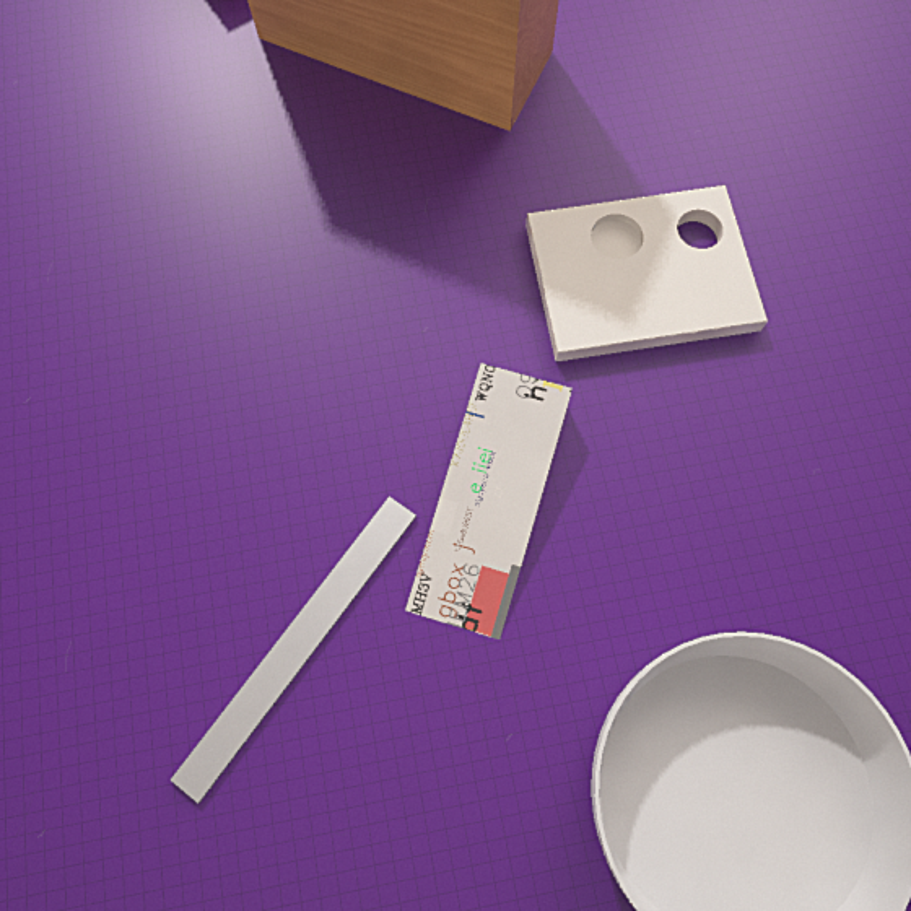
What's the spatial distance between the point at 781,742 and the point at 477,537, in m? 0.171
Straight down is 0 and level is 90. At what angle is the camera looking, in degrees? 19
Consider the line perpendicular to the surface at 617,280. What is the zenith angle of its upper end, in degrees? 0
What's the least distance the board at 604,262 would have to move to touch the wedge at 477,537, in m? 0.023
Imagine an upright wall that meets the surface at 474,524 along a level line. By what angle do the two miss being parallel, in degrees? 80
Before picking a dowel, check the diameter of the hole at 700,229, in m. 0.026
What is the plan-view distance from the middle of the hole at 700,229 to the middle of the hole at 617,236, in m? 0.047
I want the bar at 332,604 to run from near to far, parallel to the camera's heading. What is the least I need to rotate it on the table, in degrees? 37
